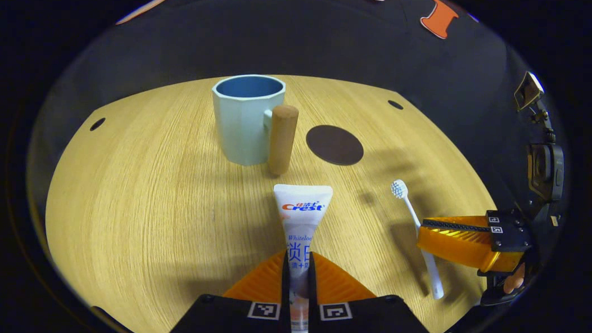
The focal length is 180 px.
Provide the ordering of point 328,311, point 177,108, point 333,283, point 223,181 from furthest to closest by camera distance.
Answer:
1. point 177,108
2. point 223,181
3. point 333,283
4. point 328,311

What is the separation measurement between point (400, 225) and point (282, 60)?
50.0 cm

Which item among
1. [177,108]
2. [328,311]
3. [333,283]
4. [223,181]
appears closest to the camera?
[328,311]

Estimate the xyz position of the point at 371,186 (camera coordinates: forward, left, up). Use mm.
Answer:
(252, -114, -32)

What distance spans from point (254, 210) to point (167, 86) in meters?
0.490

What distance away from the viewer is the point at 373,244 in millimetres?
189

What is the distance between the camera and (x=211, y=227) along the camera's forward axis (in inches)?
6.88

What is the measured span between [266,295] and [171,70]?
1.857 ft

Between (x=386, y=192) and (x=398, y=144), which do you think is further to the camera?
(x=398, y=144)

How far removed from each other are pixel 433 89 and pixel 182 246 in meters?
0.925

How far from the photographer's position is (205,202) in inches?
7.64

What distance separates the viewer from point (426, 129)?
449 millimetres

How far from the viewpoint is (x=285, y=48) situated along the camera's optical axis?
373 millimetres

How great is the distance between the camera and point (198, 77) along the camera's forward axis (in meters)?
0.392

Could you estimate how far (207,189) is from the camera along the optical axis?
0.674ft

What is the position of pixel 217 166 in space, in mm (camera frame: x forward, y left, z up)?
(232, 109, 1)

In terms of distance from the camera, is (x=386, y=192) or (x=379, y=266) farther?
(x=386, y=192)

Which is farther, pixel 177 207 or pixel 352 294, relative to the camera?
pixel 177 207

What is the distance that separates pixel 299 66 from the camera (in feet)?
1.439

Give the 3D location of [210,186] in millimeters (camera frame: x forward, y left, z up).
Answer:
(210, 109, -27)

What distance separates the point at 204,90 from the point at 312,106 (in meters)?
0.269

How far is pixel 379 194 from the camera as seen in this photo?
9.59 inches

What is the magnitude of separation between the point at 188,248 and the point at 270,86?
23.4 cm
